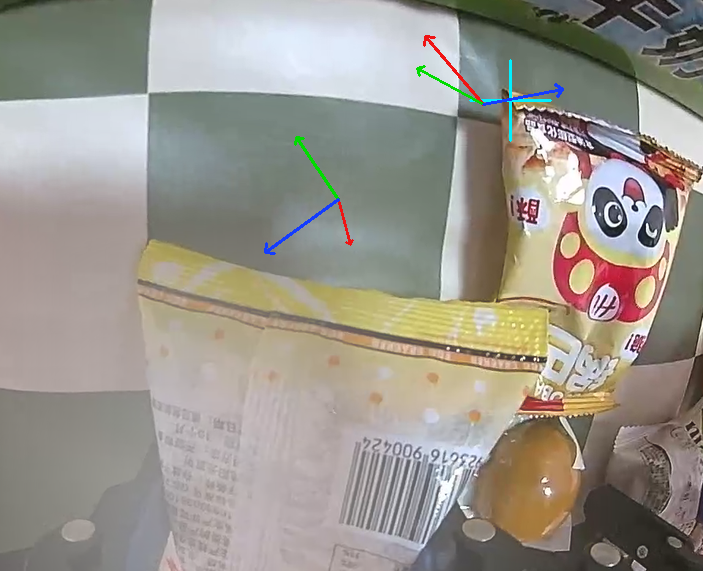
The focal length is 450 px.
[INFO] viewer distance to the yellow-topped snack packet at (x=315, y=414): 81 mm
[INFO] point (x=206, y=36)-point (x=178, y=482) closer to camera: point (x=178, y=482)
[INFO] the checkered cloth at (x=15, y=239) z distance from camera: 101 mm
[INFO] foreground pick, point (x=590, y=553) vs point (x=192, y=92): point (x=590, y=553)
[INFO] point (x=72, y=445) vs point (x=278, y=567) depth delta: 27 mm
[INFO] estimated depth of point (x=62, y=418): 112 mm
